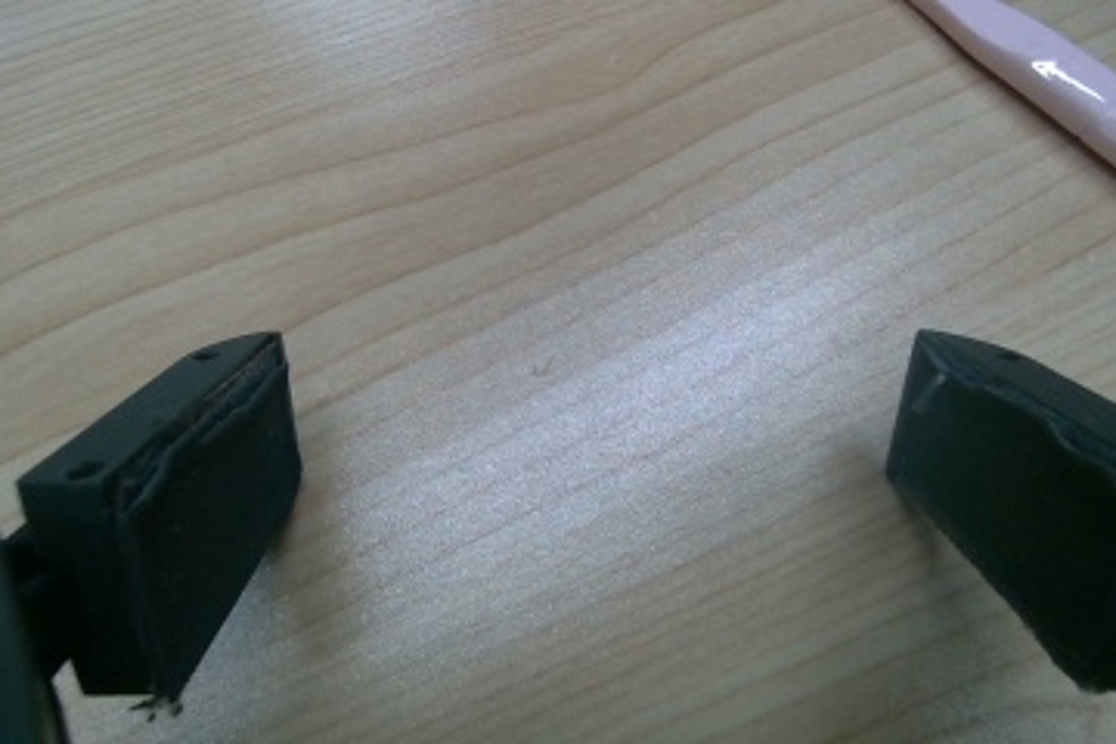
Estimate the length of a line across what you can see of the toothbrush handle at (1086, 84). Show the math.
Real size ≈ 1.4 cm
Edge pixels: (1058, 121), (1102, 65)
Size in the image = √((1102 - 1058)² + (121 - 65)²) = 71 px
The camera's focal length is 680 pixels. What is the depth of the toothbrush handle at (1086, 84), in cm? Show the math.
Depth = focal length · real size / size in the image = 680 · 1.4 / 71 = 13.4 cm
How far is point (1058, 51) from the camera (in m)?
0.132
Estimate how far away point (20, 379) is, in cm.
10.7
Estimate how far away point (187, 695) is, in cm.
8.9
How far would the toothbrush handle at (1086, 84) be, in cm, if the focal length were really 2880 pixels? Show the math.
Depth = focal length · real size / size in the image = 2880 · 1.4 / 71 = 56.8 cm
